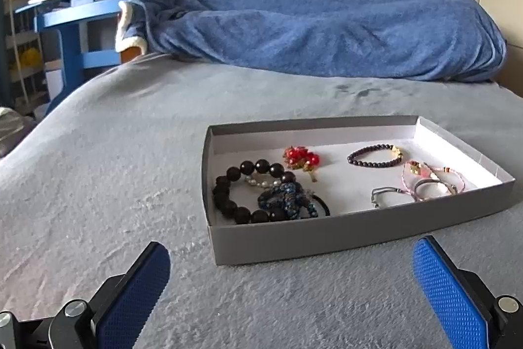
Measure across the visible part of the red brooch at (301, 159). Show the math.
Physical size ≈ 4.1 cm
Opposite edges: (284, 150), (316, 168)
Apparent size = sqrt((316 - 284)^2 + (168 - 150)^2) = 37 px
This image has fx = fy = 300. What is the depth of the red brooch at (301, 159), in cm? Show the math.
Distance = focal length * physical size / apparent size = 300 * 4.1 / 37 = 33.2 cm
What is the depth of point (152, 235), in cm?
22.2
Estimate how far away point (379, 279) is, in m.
0.194
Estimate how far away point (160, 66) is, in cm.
78.3
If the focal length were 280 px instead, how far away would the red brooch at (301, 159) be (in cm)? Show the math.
Distance = focal length * physical size / apparent size = 280 * 4.1 / 37 = 31.0 cm
